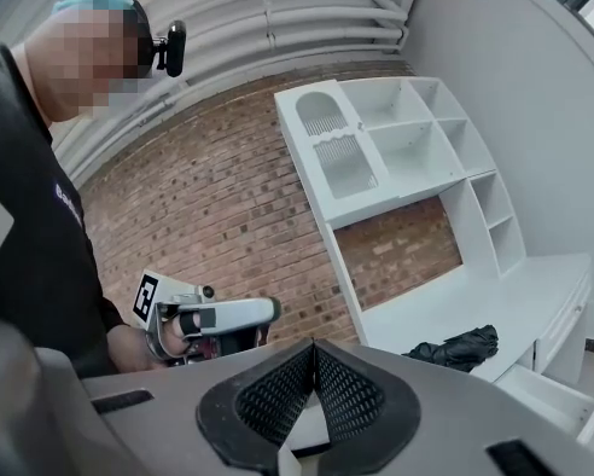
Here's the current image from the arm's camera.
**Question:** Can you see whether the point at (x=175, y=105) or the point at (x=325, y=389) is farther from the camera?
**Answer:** point at (x=175, y=105)

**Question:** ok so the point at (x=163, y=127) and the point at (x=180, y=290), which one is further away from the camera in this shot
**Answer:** point at (x=163, y=127)

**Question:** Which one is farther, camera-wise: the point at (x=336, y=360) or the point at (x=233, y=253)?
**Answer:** point at (x=233, y=253)

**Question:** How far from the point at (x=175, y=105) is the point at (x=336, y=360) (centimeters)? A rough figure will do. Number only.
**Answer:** 183

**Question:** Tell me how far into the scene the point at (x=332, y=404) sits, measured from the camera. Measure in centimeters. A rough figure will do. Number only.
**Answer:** 7

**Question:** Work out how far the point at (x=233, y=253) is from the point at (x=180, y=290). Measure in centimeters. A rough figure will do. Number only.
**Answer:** 76

